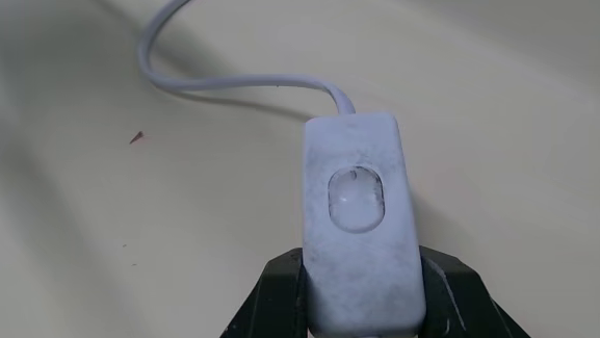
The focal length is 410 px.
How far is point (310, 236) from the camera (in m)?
0.087
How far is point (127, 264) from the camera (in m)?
0.136
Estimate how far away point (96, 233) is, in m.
0.145
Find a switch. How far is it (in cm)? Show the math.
Position in the image: (359, 223)
Edge pixels: (328, 201), (383, 198)
Span in the image = √((383 − 328)² + (201 − 198)²) = 55 px
Physical span ≈ 1.2 cm
Depth = focal length × physical span / span in the image = 410 × 1.2 / 55 = 8.9 cm
